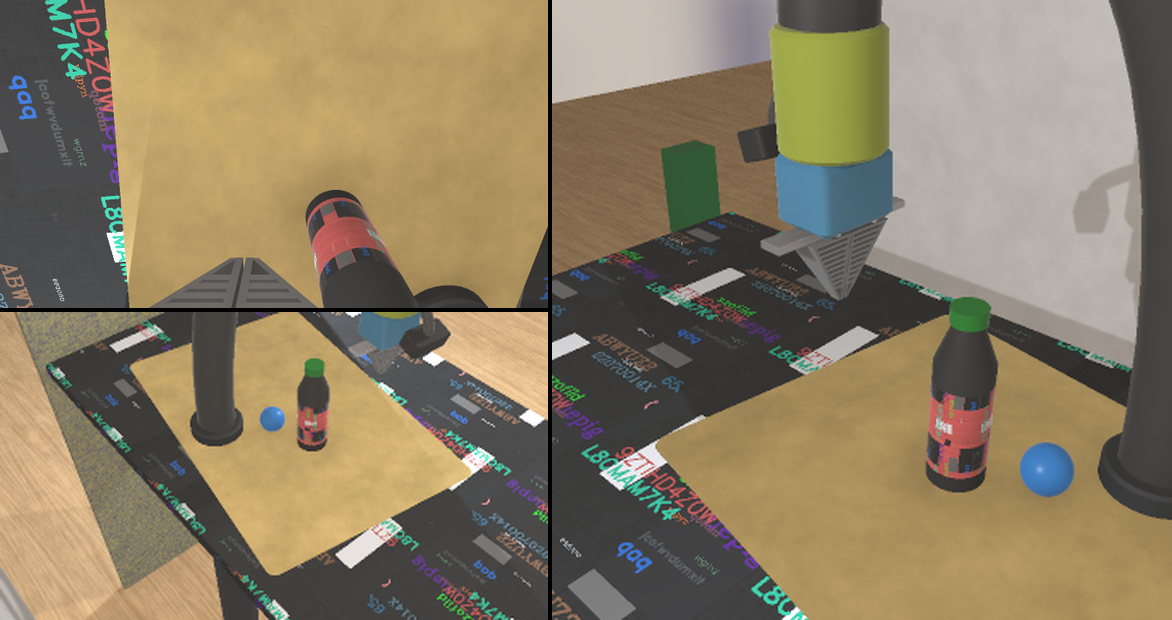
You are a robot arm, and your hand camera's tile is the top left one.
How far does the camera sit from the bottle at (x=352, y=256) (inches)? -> 7.5 in
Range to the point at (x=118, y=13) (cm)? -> 22.9 cm
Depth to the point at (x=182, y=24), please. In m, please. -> 0.232 m
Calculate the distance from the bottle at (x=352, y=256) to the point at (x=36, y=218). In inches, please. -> 10.4 in
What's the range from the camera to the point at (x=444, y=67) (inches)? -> 9.6 in
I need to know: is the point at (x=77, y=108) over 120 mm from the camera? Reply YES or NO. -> YES
